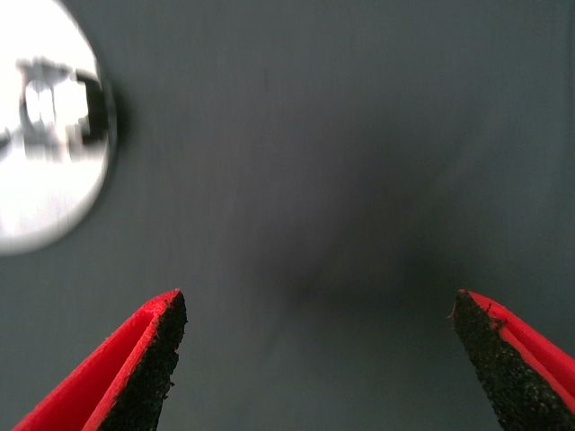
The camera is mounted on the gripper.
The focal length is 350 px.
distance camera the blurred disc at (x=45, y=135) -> roughly 16.5 cm
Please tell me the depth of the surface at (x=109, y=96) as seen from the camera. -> roughly 16.7 cm
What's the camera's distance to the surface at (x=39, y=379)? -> roughly 21.0 cm
